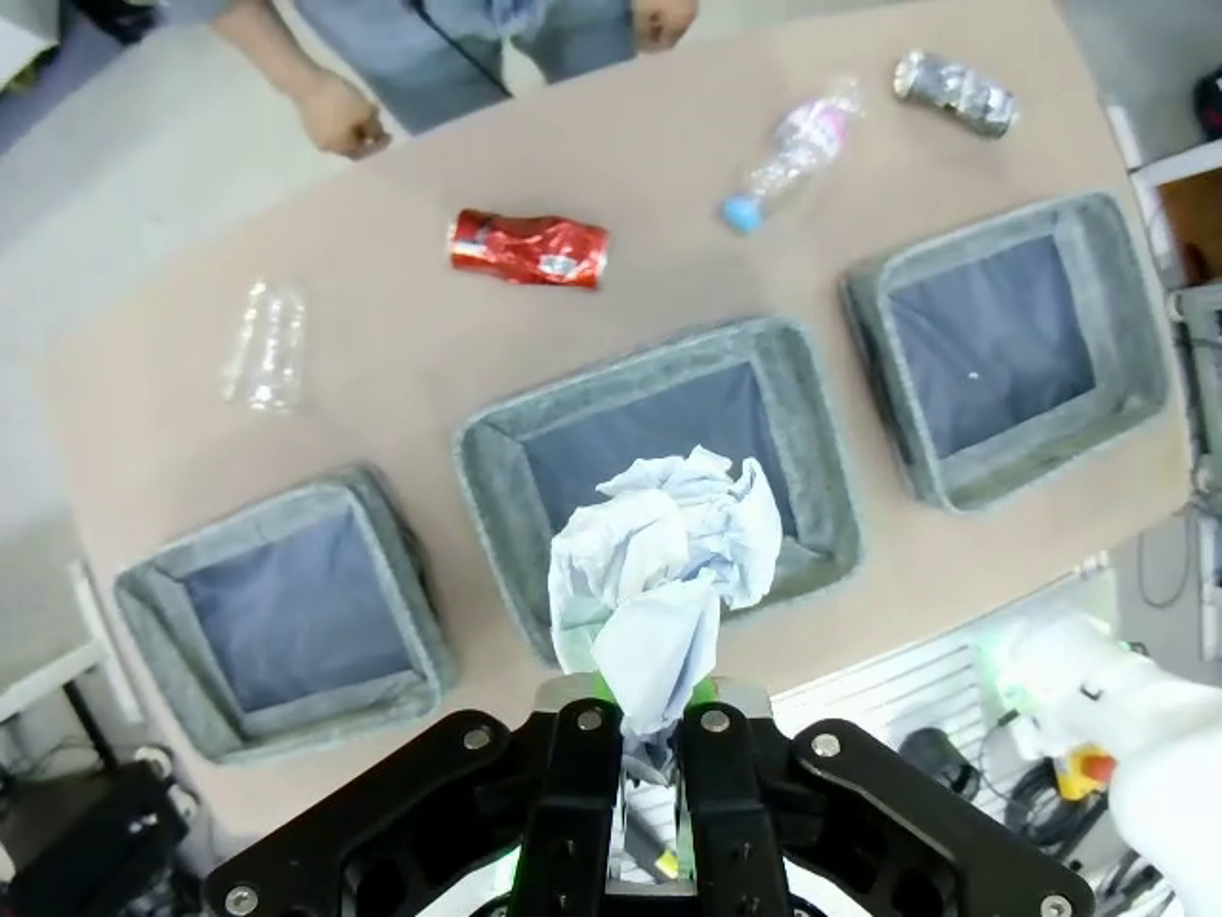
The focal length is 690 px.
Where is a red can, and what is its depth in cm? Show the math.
Location: (520, 249)
Edges: (525, 281), (530, 218)
Size in the image = √((530 - 525)² + (281 - 218)²) = 63 px
Actual size ≈ 5.1 cm
Distance from the camera = focal length · actual size / size in the image = 690 · 5.1 / 63 = 55.9 cm
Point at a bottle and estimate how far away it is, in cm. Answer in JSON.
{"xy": [808, 138], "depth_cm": 50.3}
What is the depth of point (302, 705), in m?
0.618
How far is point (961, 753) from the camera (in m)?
0.725
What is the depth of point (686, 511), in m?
0.144
